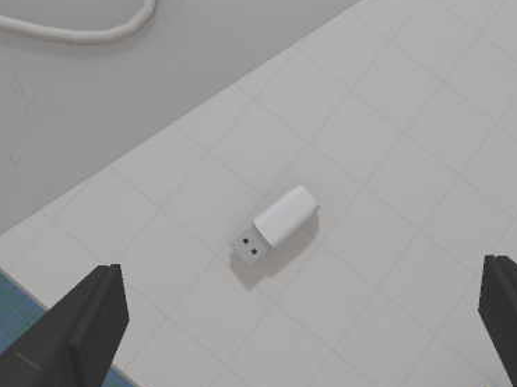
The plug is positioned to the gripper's left.
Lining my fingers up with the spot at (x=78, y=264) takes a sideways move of 8.8 cm left.
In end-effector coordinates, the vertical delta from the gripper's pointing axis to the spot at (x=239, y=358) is 7.7 cm down.
